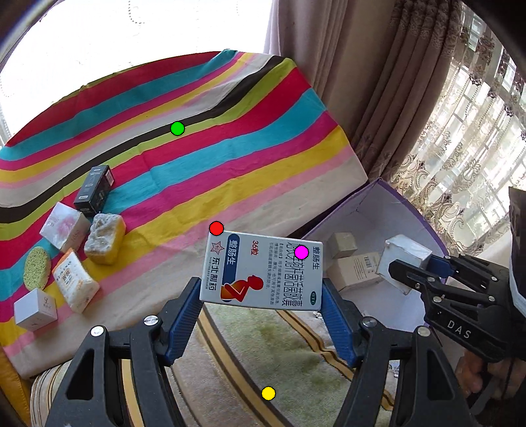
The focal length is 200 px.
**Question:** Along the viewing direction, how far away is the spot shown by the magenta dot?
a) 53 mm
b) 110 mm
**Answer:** b

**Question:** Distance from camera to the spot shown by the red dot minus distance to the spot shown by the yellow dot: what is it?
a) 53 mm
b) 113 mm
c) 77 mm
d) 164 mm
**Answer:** d

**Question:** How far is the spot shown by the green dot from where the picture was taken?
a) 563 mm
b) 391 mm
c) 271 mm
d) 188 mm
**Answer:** b

